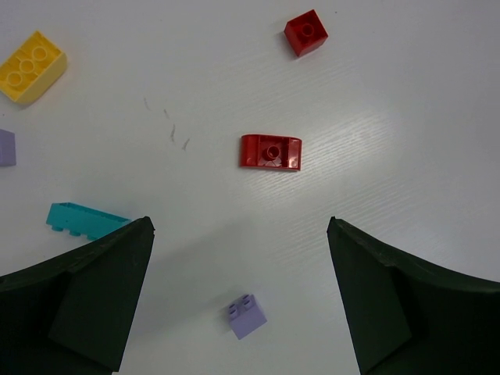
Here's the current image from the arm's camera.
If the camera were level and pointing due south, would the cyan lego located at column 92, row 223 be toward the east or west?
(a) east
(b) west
a

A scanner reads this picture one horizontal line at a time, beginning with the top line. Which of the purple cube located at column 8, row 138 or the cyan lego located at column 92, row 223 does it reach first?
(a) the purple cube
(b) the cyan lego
a

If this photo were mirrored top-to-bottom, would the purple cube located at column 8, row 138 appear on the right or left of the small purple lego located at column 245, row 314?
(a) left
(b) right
a

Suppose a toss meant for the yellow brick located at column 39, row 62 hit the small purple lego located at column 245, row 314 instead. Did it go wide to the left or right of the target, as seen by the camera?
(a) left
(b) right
b

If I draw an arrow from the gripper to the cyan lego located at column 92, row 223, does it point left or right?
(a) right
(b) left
b

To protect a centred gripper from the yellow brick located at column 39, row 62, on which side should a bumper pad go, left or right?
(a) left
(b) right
a

